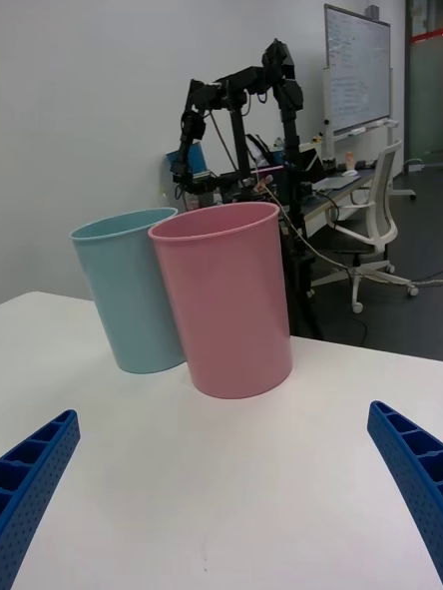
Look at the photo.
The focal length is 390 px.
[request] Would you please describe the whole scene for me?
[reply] Two tapered bins, one pink and one light blue-green, stand side by side on a white surface, with blue gripper fingers at the left and right edges. Behind them are black robotic arm-like equipment, a desk, a white office chair and a whiteboard with writing on it. The room has a pale wall and a dark floor.
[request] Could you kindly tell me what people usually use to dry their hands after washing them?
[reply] A towel.
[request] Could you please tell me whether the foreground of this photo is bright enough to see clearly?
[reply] Yes, the foreground is evenly lit and easy to see.
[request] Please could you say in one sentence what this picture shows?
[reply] It shows a pink bin and a light blue-green bin on a white surface between two blue gripper fingers, with a workspace in the background.
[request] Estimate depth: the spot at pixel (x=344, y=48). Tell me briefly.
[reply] 3.24 metres.
